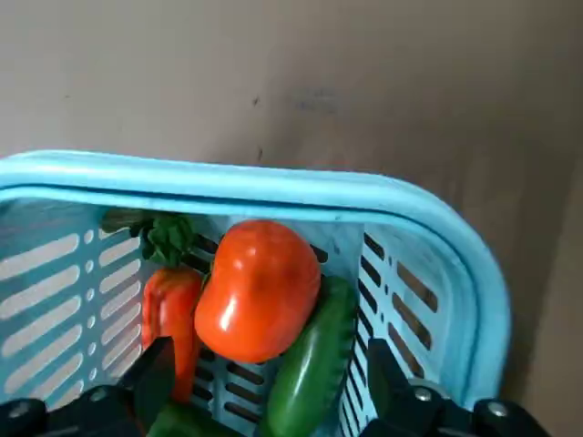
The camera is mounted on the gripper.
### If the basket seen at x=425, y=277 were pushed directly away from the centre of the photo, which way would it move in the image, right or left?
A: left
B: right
B

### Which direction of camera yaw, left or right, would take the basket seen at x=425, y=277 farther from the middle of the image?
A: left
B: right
A

